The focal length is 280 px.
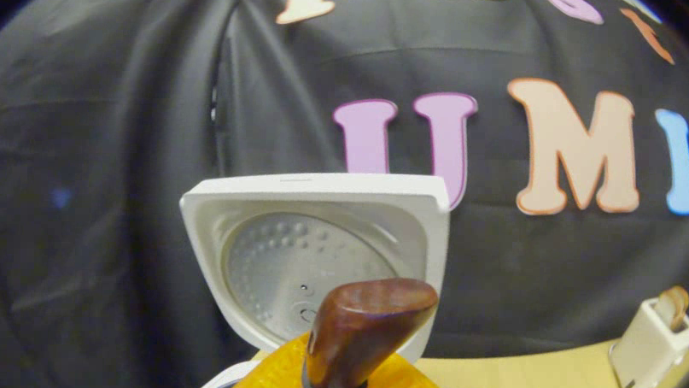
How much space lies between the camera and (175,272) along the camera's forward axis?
53.9 centimetres

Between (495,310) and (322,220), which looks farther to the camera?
(495,310)

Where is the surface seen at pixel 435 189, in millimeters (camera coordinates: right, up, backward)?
(55, 4, -161)

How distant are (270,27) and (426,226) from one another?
78.5 cm

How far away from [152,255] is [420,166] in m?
0.64

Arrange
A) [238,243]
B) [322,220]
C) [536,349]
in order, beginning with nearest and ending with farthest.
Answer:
[322,220]
[238,243]
[536,349]

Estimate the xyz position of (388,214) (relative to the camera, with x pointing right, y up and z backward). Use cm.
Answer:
(2.8, -1.5, -17.0)

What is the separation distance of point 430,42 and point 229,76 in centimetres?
51.3

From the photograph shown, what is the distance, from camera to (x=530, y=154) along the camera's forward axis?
0.46 meters

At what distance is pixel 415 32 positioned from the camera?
1.688 ft

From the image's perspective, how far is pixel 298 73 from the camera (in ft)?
2.02

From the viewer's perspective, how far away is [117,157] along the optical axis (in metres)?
0.41

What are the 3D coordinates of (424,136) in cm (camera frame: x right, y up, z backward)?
(16.5, 13.7, -53.7)

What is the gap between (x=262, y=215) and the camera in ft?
0.64

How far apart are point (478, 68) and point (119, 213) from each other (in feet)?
2.79

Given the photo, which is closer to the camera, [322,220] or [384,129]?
[322,220]

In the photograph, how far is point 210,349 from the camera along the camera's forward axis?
1.900 ft

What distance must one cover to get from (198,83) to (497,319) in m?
0.98

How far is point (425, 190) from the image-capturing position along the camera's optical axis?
159 millimetres

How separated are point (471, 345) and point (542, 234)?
34.4 cm

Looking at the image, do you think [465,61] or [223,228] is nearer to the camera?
[223,228]

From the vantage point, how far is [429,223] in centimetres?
15.9

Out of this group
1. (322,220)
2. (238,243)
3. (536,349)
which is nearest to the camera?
(322,220)
